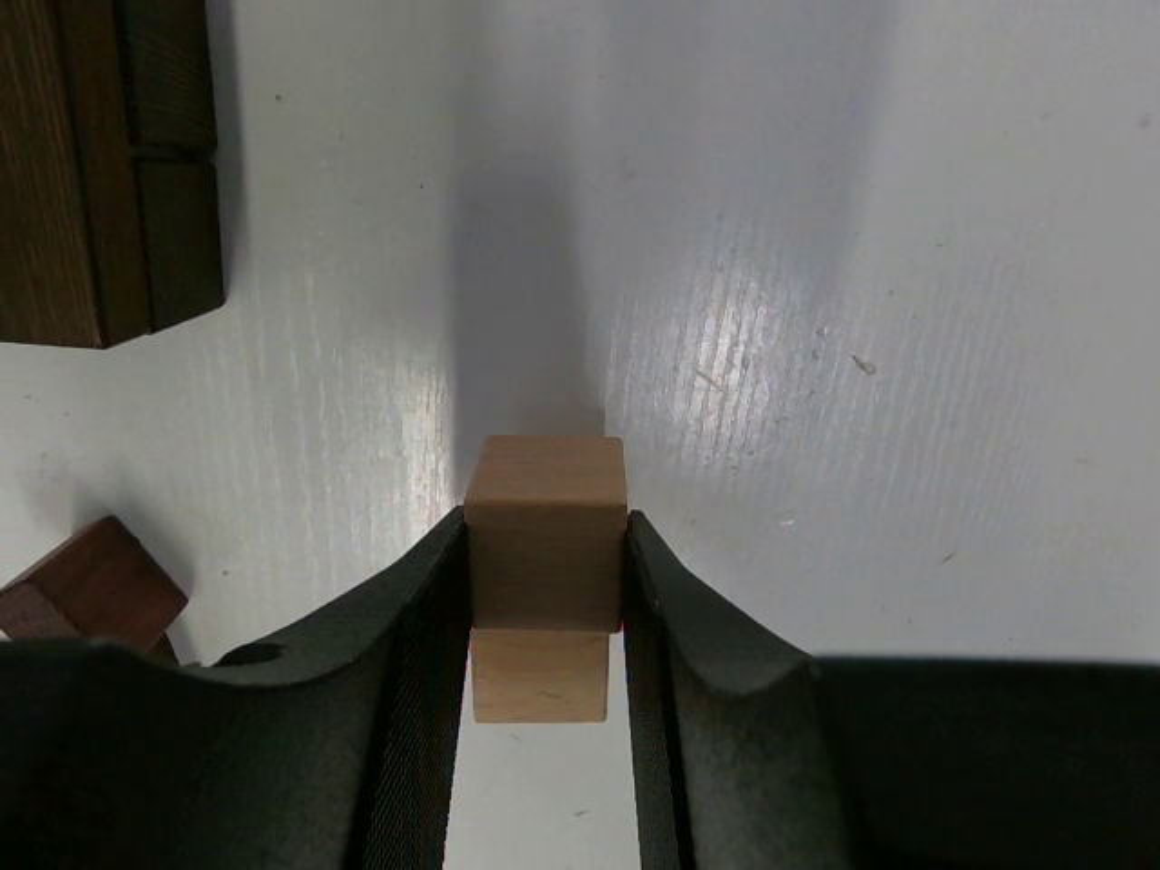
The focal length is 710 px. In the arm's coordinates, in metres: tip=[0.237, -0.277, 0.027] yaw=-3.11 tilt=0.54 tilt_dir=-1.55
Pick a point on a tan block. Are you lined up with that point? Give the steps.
Tan block: at (530, 675)
Spot straight below the gripper: (549, 523)
Error right in the image ≈ -0.004 m
Error up in the image ≈ -0.033 m
Image right, in the arm's axes = (cos(yaw), sin(yaw)) = (cos(-3.11), sin(-3.11)) = (-1.000, -0.032)
Image up, in the arm's axes = (-sin(yaw), cos(yaw)) = (0.032, -1.000)
Move = error right × image right + error up × image up = -0.004 × (-1.000, -0.032) + (-0.033) × (0.032, -1.000) = (0.003, 0.033) m
Target = tip + move = (0.237, -0.277) + (0.003, 0.033) = (0.240, -0.244) m
Length of the move = √(0.003² + 0.033²) = 0.033 m
Lined up (within 0.02 m)? 0.033 ≥ 0.02, so no
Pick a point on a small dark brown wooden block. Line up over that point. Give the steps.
Small dark brown wooden block: at (98, 588)
Spot straight below the gripper: (549, 523)
Error right in the image ≈ -0.101 m
Error up in the image ≈ -0.018 m
Image right, in the arm's axes = (cos(yaw), sin(yaw)) = (cos(-3.11), sin(-3.11)) = (-1.000, -0.032)
Image up, in the arm's axes = (-sin(yaw), cos(yaw)) = (0.032, -1.000)
Move = error right × image right + error up × image up = -0.101 × (-1.000, -0.032) + (-0.018) × (0.032, -1.000) = (0.100, 0.021) m
Target = tip + move = (0.237, -0.277) + (0.100, 0.021) = (0.337, -0.256) m
Length of the move = √(0.100² + 0.021²) = 0.102 m
Lined up already (within 0.02 m)? 0.102 ≥ 0.02, so no
